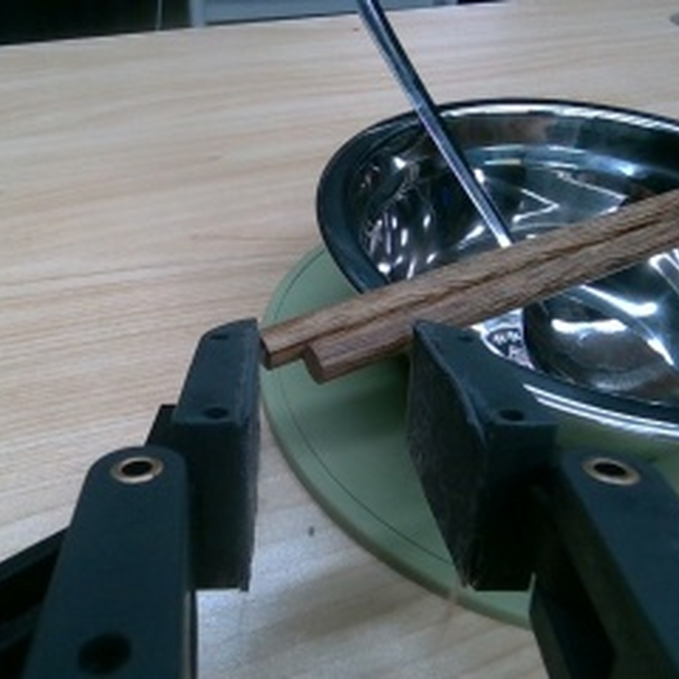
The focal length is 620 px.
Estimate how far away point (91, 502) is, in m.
0.064
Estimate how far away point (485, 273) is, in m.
0.109
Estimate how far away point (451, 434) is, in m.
0.082
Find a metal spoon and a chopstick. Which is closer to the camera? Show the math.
Metal spoon: pixel (598, 352), depth ≈ 16.5 cm
Chopstick: pixel (346, 335), depth ≈ 10.1 cm
Depths: 10.1 < 16.5
Answer: chopstick
